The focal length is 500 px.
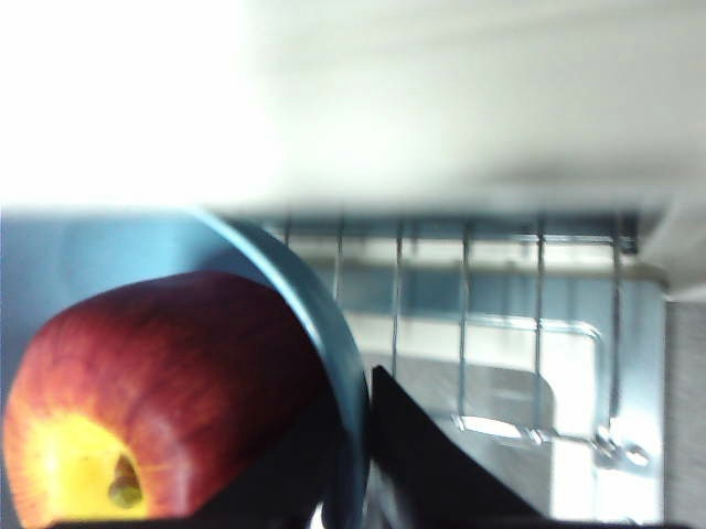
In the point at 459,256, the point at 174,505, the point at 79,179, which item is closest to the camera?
the point at 174,505

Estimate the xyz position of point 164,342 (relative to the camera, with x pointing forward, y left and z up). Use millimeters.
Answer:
(92, 36, -15)

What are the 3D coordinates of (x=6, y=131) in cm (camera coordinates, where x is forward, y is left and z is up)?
(11.2, 8.0, 3.0)

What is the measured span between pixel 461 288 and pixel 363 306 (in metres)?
0.052

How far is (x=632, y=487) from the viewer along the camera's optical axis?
0.656 ft

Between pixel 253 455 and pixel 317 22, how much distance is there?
0.077 meters

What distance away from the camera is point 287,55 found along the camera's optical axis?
8.2 cm

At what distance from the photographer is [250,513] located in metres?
0.067

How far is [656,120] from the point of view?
3.32 inches

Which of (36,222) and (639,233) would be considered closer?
(36,222)

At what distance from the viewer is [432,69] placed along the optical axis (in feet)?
0.293

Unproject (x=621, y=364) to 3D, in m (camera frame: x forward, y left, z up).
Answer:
(0.206, -0.107, -0.042)

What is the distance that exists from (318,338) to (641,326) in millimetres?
170

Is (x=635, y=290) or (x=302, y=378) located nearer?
(x=302, y=378)

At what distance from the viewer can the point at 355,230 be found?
0.849 feet

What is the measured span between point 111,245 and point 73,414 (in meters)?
0.051

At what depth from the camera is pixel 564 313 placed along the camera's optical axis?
0.217 m

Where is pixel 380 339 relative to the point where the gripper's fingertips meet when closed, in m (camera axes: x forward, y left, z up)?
(0.128, -0.008, -0.009)

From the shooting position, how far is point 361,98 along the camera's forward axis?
81 mm

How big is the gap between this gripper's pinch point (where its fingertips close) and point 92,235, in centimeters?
7.9

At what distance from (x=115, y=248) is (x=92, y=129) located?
3.3cm

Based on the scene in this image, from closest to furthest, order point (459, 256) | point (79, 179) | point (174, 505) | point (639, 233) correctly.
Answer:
1. point (174, 505)
2. point (79, 179)
3. point (639, 233)
4. point (459, 256)

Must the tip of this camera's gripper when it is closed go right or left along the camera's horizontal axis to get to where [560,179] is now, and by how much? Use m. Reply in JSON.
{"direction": "right", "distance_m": 0.037}

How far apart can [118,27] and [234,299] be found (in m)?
0.057

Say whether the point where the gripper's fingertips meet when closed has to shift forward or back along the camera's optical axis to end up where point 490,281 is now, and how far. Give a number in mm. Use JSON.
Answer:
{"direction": "forward", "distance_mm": 107}

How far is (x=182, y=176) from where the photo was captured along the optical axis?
0.109m

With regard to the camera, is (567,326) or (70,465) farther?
(567,326)
